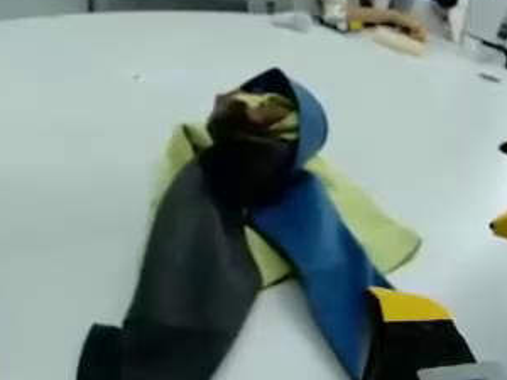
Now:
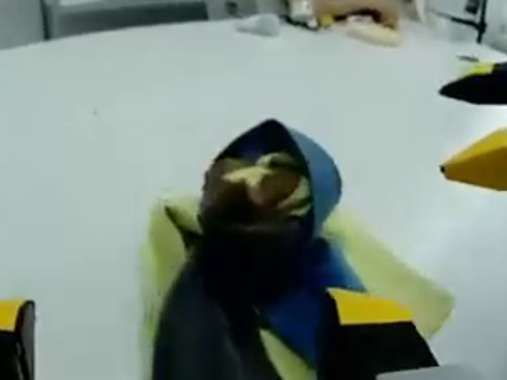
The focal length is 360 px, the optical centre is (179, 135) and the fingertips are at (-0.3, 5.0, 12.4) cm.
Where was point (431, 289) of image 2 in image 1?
[403, 232]
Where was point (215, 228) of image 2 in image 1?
[220, 134]
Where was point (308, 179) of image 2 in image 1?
[297, 114]
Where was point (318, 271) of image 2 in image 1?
[301, 196]
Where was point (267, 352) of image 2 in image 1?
[249, 244]
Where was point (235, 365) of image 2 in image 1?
[219, 249]
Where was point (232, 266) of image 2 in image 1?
[230, 167]
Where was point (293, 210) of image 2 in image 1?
[283, 133]
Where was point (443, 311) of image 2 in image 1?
[409, 249]
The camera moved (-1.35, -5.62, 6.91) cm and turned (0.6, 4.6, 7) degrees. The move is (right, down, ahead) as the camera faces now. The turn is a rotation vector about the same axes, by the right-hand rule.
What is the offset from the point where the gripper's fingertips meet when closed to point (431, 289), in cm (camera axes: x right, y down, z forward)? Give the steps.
Same point in image 1: (403, 232)
Lens distortion: too large to triangulate
Estimated depth ~ 21.5 cm
Right of the camera ~ 20.1 cm
Down from the camera ~ 12.3 cm
From the fingertips = (right, down, depth) - fingertips = (20.1, 12.3, 21.5) - (-0.3, 5.0, 12.4) = (20.4, 7.3, 9.1) cm
Would the fingertips close on that exact spot? no
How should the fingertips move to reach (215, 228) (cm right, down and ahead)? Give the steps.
Same point in image 1: (220, 134)
Lens distortion: small
Without the rotation = (220, 134) rotated by (-0.6, -4.6, -7) degrees = (191, 135)
Shift in y = 135 - 228 = -93 px
Pixels from centre = 135 - 135 = 0 px
Depth = (focal length * move down - pixels from centre * move ahead) / shift = (360 * (-5.62) - 0 * 6.91) / (-93) = (-2023.2 - 0) / (-93) = -2023.2 / (-93) = 21.8 cm
Right of the camera ~ 2.2 cm
Down from the camera ~ 5.8 cm
From the fingertips = (right, down, depth) - fingertips = (2.2, 5.8, 21.8) - (-0.3, 5.0, 12.4) = (2.5, 0.8, 9.4) cm
Would the fingertips close on that exact spot? no
